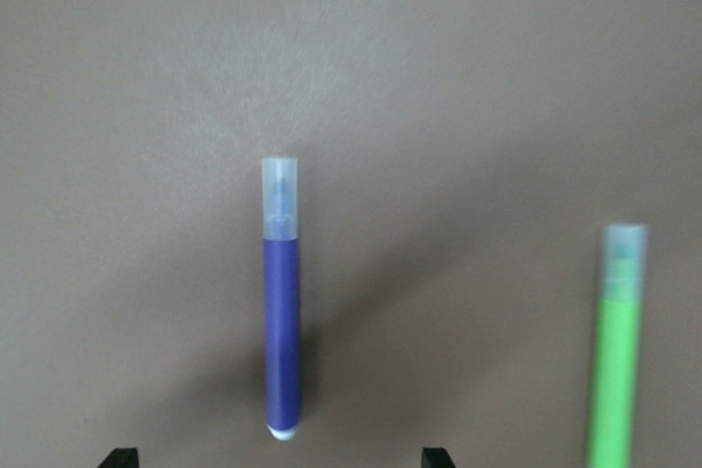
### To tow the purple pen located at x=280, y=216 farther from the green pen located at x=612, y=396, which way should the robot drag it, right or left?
Left

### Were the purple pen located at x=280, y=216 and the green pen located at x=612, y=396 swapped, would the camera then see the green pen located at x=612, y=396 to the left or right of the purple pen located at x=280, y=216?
Left

